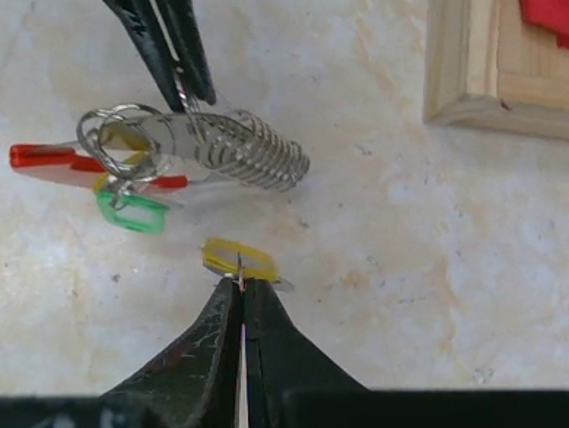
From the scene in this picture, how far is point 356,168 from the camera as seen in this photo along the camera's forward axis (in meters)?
0.32

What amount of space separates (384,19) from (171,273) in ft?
0.61

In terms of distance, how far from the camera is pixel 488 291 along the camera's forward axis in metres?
0.32

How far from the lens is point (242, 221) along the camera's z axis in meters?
0.30

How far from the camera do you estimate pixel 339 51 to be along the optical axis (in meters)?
0.32

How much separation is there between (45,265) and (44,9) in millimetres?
136

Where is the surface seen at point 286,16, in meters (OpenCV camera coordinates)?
(0.001, -0.110, 0.320)

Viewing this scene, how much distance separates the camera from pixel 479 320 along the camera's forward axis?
318mm

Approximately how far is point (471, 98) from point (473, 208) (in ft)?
0.23

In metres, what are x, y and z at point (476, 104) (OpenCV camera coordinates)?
(0.095, -0.054, 0.286)

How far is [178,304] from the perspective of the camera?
0.29 meters

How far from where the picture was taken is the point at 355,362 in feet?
1.00

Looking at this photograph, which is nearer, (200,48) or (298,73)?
(200,48)

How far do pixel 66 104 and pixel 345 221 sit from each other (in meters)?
0.16

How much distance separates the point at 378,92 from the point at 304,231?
90 mm

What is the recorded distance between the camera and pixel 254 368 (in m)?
0.09

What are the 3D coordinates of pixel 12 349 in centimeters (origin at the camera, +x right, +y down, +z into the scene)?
(-13.4, 6.7, 27.6)

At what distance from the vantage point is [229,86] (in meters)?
0.31

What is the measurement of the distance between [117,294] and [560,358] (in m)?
0.24

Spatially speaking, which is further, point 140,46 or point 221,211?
point 221,211

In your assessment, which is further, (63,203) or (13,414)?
(63,203)

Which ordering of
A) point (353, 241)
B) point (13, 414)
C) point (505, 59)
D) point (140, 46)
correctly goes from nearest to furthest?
1. point (13, 414)
2. point (140, 46)
3. point (353, 241)
4. point (505, 59)

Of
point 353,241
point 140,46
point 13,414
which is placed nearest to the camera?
point 13,414
